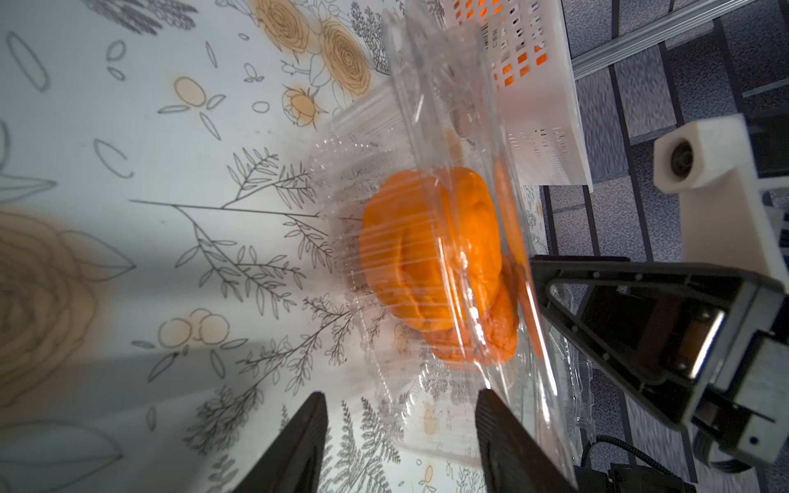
1. I need to line up with the white basket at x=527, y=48. How far sideways in centimeters?
Right: 9.9 cm
2. What's the depth to the white basket in centimeters?
21.2 cm
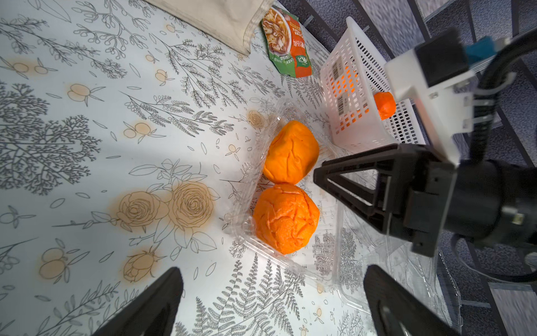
3. I need to line up with the cloth bag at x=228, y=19. How far sideways in centimeters?
Left: 6.0 cm
4. What's the depth to the container at x=312, y=261 in centimeters?
25.4 cm
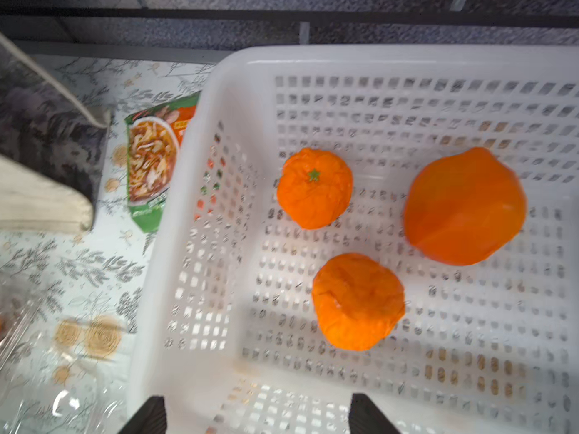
5. I need to line up with the white basket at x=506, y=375. How far sideways in centimeters?
Right: 19.9 cm
6. What's the depth to the orange at x=359, y=293 in centimeters?
19.6 cm
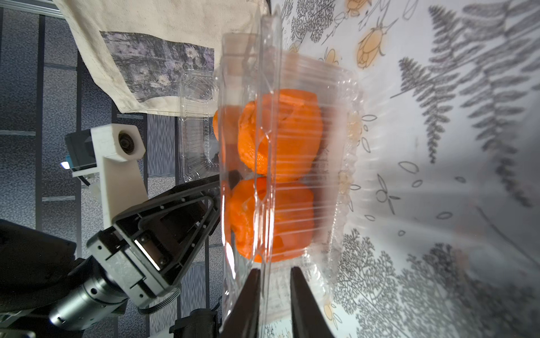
7. I need to line up with the cloth bag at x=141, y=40. How far sideways in centimeters?
Left: 21.9 cm
8. What's the depth to the cloth bag in centimeters?
31.1 cm
